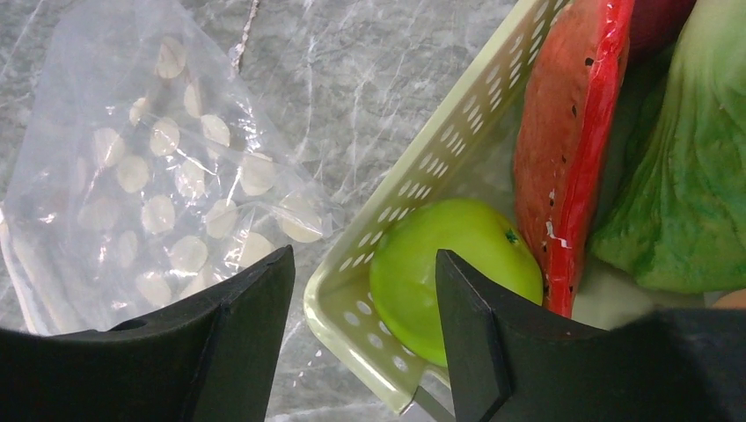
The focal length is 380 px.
* **the basket @ 475,154 left-right offset from the jaws:** Right by 62 millimeters.
* **camera-to-basket @ 475,154 distance:** 226 millimeters.
